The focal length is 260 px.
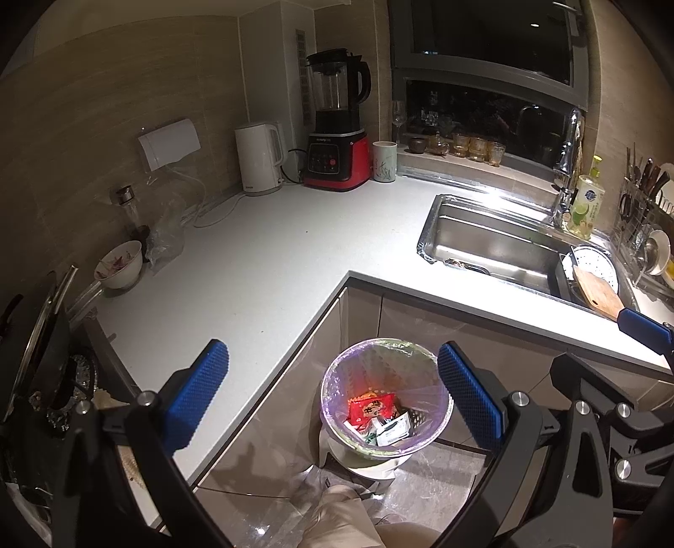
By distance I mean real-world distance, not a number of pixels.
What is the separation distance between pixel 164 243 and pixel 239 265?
23.6 cm

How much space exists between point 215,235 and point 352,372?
1.679 ft

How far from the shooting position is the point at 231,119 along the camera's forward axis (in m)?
0.769

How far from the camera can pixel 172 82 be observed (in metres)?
0.507

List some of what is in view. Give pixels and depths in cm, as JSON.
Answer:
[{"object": "upright bin", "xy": [337, 380], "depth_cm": 50.8}]

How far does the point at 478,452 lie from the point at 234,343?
1.168m

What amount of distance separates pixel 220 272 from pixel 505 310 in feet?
1.932

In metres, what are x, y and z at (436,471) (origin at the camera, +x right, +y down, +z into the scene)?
(0.454, 0.855, 0.822)

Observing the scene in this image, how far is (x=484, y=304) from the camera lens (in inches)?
16.55

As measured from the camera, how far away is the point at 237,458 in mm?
324

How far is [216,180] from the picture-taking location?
0.817 meters

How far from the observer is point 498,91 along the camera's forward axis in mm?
651

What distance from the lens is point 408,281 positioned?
0.482m

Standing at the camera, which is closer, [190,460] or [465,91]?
[190,460]

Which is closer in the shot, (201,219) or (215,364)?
(215,364)

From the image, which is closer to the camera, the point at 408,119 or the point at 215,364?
the point at 215,364

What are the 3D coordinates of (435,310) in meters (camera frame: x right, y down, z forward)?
(0.204, 0.070, 0.481)

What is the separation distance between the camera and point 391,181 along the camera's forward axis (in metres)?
0.875
